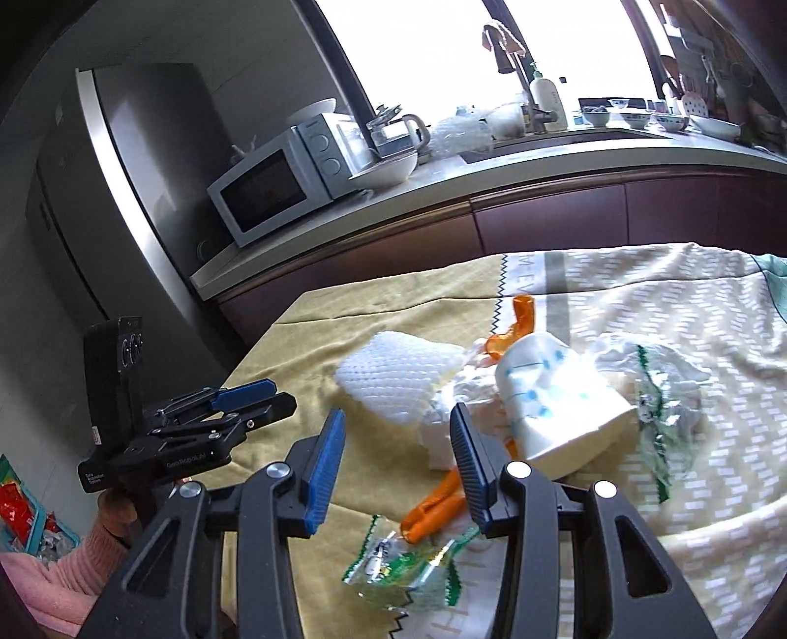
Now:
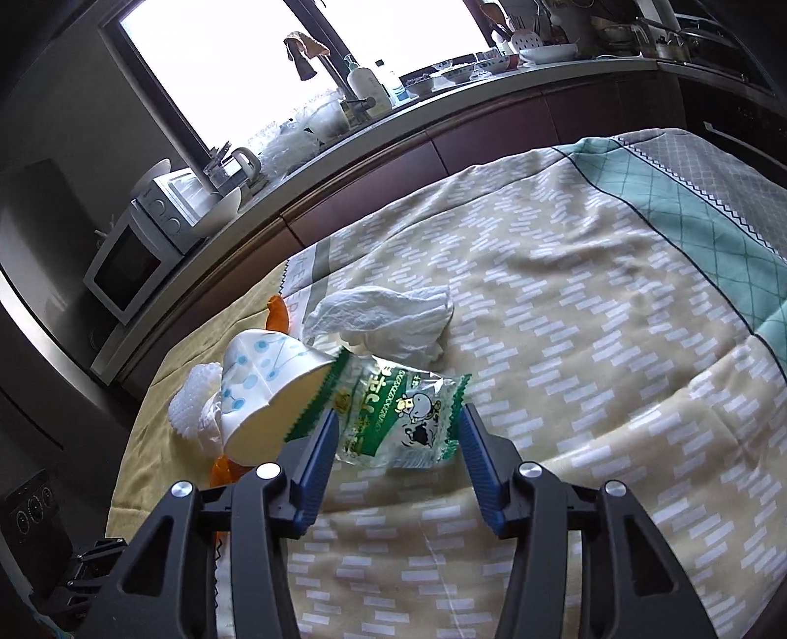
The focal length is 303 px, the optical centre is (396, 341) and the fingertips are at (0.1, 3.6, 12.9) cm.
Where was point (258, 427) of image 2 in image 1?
[583, 448]
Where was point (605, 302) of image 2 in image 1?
[781, 414]
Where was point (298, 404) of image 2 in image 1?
[612, 436]
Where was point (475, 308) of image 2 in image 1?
[715, 388]
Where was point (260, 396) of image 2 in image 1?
[573, 414]
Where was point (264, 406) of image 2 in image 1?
[595, 430]
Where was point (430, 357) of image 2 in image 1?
[694, 420]
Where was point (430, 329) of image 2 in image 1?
[691, 394]
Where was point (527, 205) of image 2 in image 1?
[738, 306]
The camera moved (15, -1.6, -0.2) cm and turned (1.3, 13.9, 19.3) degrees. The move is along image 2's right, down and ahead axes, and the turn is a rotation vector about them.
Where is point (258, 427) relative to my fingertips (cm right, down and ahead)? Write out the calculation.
In image 1: (583, 448)
Lens distortion: too large to triangulate
Depth ≈ 15.0 cm
Right of the camera ≈ -7.6 cm
Down from the camera ≈ 4.8 cm
From the fingertips = (right, down, depth) - fingertips = (-7.6, 4.8, 15.0) - (0.1, 3.6, 12.9) = (-7.7, 1.2, 2.1) cm
Between the fingers? no
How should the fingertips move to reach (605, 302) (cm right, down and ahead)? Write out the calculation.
In image 1: (781, 414)
Lens distortion: too large to triangulate
Depth ≈ 13.5 cm
Right of the camera ≈ 11.4 cm
Down from the camera ≈ -2.1 cm
From the fingertips = (right, down, depth) - fingertips = (11.4, -2.1, 13.5) - (0.1, 3.6, 12.9) = (11.3, -5.7, 0.6) cm
Between the fingers? no
